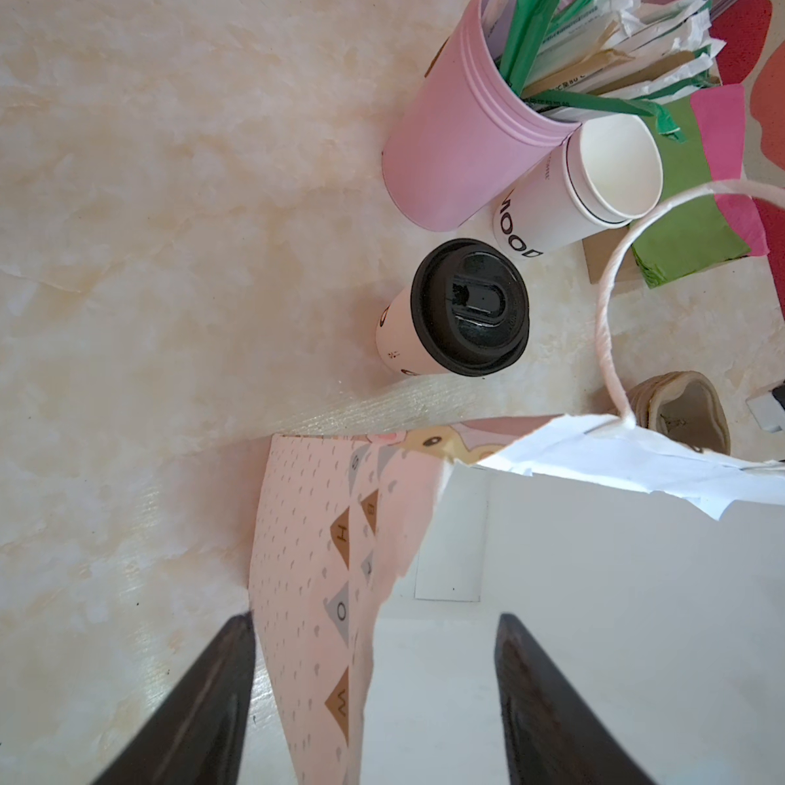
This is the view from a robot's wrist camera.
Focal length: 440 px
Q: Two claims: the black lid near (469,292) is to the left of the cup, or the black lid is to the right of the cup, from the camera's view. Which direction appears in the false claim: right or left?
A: right
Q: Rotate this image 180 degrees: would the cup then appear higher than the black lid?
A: no
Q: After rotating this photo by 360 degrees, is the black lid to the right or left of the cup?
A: left
